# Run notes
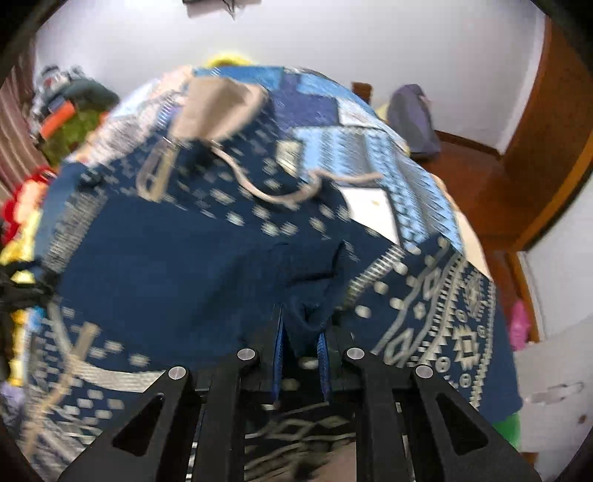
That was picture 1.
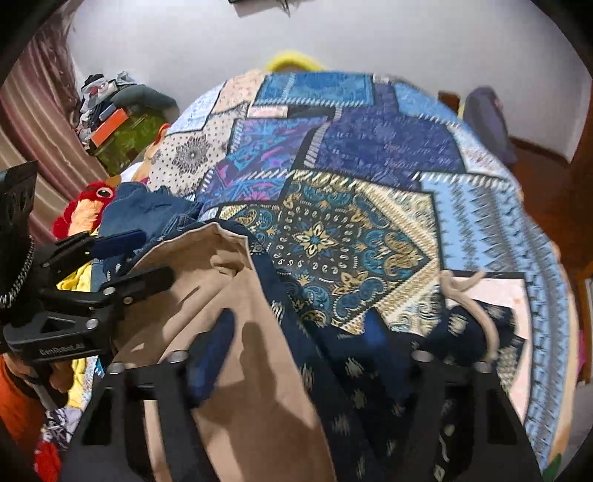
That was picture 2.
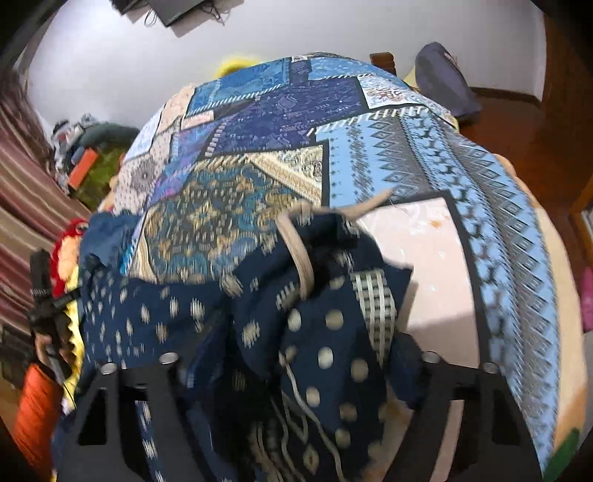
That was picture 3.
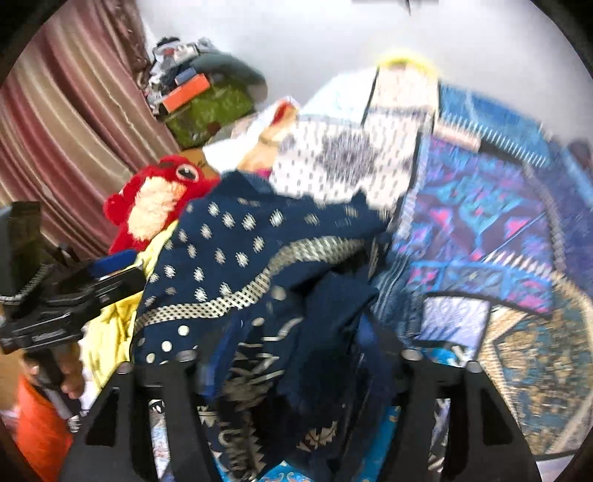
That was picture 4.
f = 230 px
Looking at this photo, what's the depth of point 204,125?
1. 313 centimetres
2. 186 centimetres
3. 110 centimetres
3.
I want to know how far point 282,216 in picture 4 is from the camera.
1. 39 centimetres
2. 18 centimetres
2.
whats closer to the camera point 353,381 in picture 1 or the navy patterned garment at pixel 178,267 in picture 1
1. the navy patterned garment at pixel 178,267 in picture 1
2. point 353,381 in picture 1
2.
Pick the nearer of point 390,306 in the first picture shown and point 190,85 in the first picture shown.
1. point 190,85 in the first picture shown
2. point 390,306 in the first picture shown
2.
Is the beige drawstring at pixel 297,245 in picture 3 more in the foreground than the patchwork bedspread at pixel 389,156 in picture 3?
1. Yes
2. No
1.
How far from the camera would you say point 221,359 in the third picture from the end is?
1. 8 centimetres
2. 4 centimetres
1.
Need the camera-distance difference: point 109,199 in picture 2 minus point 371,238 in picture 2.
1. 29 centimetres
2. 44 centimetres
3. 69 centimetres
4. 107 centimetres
1.
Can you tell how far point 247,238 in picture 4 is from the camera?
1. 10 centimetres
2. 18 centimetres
2.
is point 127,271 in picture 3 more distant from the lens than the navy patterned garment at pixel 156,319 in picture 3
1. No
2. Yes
2.
